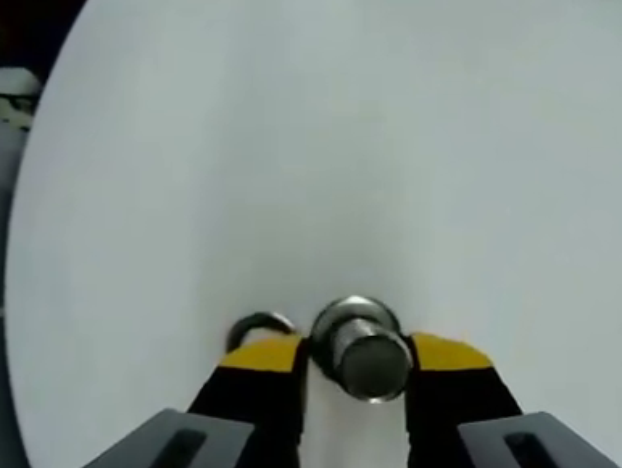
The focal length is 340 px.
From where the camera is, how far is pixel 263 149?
16.2 centimetres

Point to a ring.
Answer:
(257, 323)

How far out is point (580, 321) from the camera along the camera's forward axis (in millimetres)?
130

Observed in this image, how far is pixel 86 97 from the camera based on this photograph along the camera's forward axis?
0.593 ft

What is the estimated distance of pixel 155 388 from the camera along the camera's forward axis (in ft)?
0.465

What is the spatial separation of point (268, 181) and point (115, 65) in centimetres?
14.6

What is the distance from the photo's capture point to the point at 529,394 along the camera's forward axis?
12.6cm

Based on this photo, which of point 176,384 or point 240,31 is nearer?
point 176,384

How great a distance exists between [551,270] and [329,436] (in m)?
0.130

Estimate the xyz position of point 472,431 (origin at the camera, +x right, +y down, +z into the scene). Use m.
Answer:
(0.031, 0.041, 0.055)

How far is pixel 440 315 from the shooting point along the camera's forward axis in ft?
0.457

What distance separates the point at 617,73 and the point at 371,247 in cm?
23.5

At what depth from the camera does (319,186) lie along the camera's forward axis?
156 mm

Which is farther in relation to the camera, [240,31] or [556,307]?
[240,31]

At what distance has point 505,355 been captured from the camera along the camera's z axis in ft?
0.433

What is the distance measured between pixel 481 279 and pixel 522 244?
0.029 metres

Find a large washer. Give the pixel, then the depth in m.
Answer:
[360, 347], 0.079 m

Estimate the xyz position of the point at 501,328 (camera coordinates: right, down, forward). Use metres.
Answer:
(0.085, 0.046, 0.135)

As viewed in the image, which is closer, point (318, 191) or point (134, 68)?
point (318, 191)
